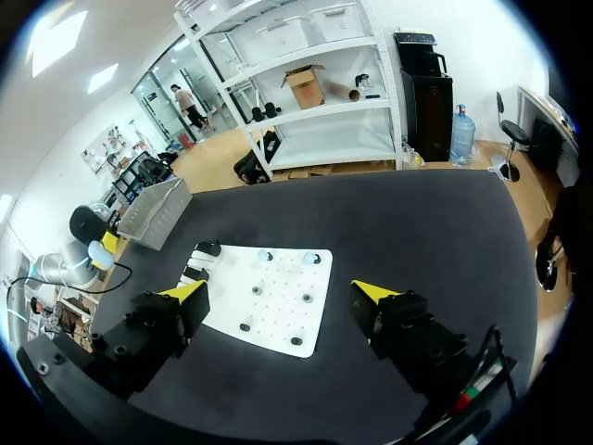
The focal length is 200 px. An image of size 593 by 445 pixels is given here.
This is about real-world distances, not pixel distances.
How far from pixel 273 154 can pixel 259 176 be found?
25.8 cm

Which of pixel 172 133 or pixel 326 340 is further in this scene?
pixel 172 133

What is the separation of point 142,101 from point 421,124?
4.924 m

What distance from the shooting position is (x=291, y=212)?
1.233 feet

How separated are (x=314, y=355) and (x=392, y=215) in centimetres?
24.0

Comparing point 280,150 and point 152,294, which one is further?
point 280,150

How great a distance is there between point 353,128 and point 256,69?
1.037m

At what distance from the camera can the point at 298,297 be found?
0.257 metres

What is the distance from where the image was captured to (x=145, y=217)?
0.683 metres

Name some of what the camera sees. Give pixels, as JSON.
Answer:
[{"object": "hard-sided plastic box", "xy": [153, 211]}]

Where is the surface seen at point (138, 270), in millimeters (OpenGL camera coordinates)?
(-447, -165, -459)

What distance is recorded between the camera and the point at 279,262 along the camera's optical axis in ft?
1.005

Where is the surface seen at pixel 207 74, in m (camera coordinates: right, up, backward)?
(-1.471, 2.680, -2.773)

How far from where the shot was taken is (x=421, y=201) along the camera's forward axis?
0.909ft

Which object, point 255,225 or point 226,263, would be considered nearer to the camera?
point 226,263

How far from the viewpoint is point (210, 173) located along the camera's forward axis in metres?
2.506

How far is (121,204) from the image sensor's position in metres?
2.807

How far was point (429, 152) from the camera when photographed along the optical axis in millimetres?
1162
